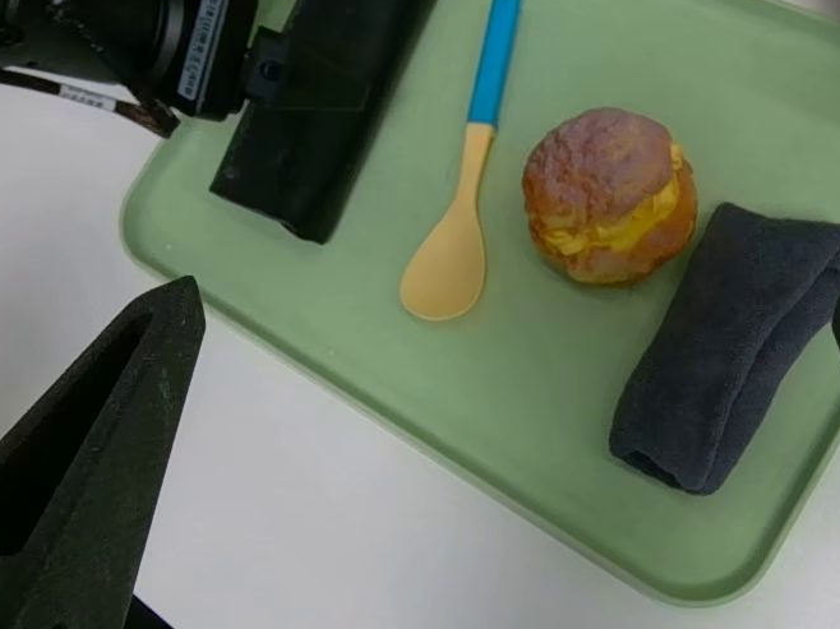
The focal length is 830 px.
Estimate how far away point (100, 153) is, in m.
0.498
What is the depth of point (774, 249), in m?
0.333
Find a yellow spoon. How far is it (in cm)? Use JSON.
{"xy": [446, 271], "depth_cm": 41.2}
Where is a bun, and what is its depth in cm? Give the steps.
Pixel: (610, 197)
Opposite edges: (594, 109), (626, 282)
Apparent span = sqrt((626 - 594)**2 + (282 - 109)**2) = 176 px
Real span ~ 7.7 cm
Depth = focal length * real span / apparent span = 830 * 7.7 / 176 = 36.3 cm
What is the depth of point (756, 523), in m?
0.350
